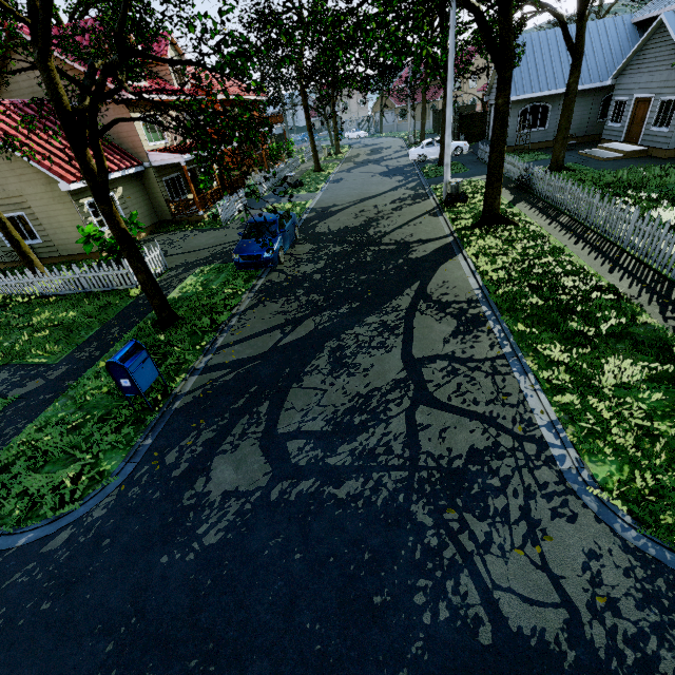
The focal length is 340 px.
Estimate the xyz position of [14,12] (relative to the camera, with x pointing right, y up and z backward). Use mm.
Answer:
(-5635, 5671, -5883)

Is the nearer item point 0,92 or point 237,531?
point 237,531

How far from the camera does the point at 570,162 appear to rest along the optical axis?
60.7 ft

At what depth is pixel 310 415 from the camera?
20.1 ft

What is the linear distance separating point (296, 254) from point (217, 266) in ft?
10.3

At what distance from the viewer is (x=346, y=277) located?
10875 mm

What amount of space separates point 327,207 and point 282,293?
35.0 feet

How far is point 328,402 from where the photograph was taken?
6.34 metres

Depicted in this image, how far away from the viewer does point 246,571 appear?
4.14 metres

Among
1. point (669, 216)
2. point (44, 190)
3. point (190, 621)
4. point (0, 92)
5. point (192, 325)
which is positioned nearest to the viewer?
point (190, 621)

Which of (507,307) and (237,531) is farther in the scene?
(507,307)

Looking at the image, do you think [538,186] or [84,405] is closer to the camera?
[84,405]

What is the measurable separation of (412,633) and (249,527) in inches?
90.9

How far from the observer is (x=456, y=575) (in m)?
3.80

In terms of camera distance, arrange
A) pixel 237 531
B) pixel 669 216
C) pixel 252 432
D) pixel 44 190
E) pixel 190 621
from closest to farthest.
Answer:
pixel 190 621 → pixel 237 531 → pixel 252 432 → pixel 669 216 → pixel 44 190

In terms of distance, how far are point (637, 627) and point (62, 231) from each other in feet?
69.4

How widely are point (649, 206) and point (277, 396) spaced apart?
13.9m

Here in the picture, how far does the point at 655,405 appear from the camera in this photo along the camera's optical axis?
17.2ft

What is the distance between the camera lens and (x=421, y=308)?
867cm

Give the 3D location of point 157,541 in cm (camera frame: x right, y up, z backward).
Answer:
(-245, -278, -460)

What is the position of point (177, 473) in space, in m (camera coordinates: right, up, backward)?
(-2.60, -2.21, -5.49)

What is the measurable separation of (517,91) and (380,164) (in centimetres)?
1131

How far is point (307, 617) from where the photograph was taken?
12.1 ft
